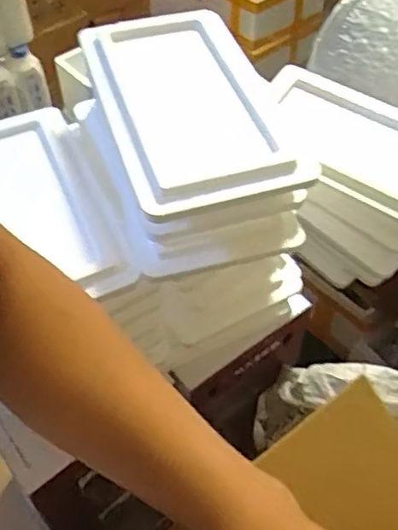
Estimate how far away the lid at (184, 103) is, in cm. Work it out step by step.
Endpoints: (131, 20), (187, 211)
Physical size ≈ 19.9 cm
Size in the image = √((187 - 131)² + (211 - 20)²) = 199 px
Focal length ≈ 580 px
Depth = focal length · physical size / size in the image = 580 · 19.9 / 199 = 58.0 cm
